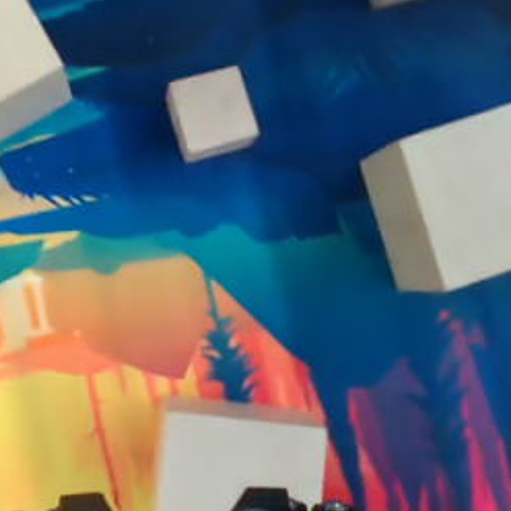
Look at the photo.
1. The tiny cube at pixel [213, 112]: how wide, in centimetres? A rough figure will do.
3
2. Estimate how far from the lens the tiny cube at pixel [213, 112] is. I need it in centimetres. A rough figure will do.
37
